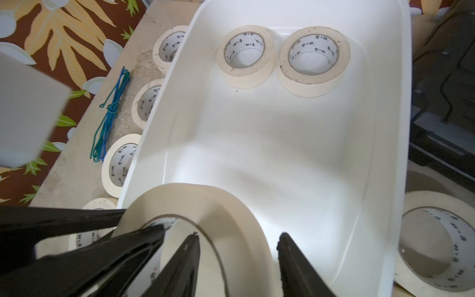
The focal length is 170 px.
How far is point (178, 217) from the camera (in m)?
0.10
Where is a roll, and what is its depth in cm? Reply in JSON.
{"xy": [314, 54], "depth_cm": 32.5}
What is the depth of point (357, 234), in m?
0.20
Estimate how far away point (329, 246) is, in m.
0.23
